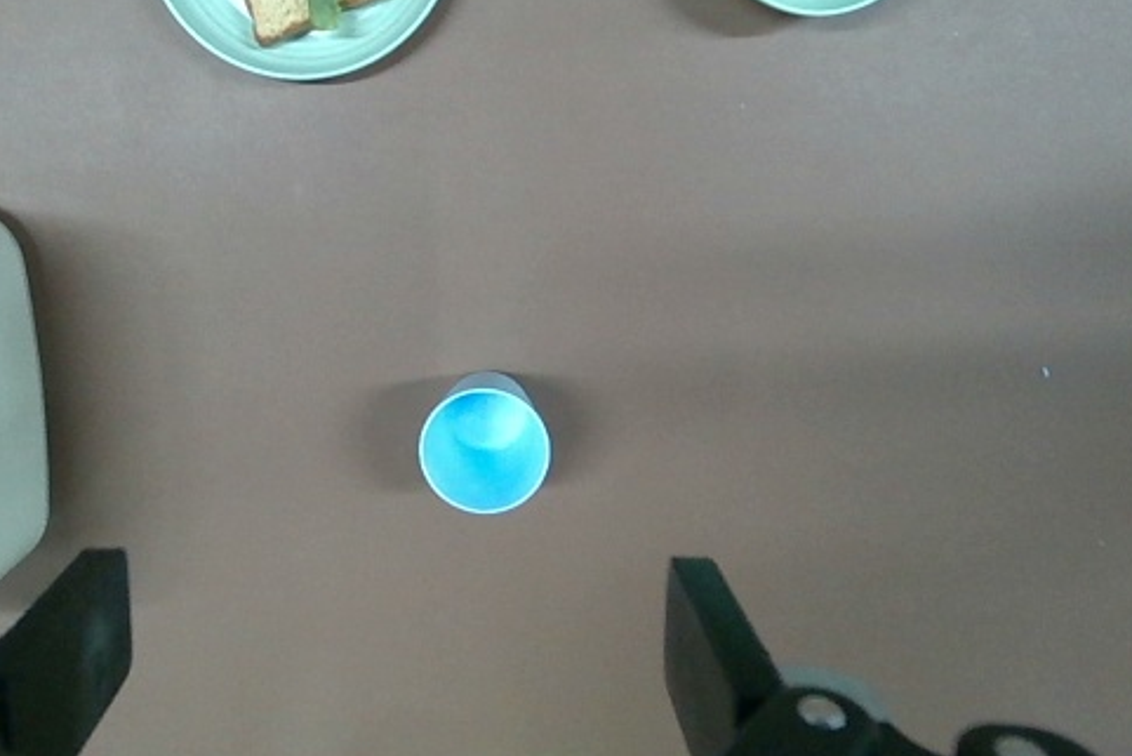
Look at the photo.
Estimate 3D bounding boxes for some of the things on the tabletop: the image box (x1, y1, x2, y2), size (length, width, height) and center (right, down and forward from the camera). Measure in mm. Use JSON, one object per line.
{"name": "blue cup", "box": [419, 372, 551, 513], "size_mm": [81, 74, 72], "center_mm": [-51, 36, 593]}

